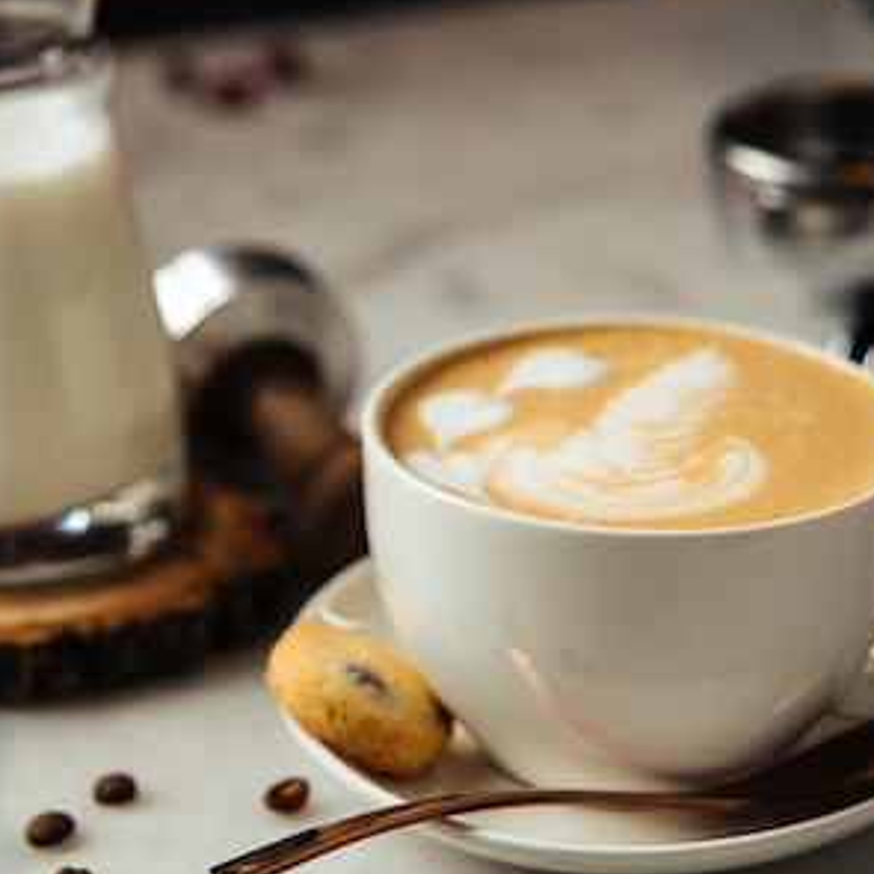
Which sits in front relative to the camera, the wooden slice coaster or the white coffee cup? The white coffee cup
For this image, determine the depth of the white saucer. 60.6 centimeters
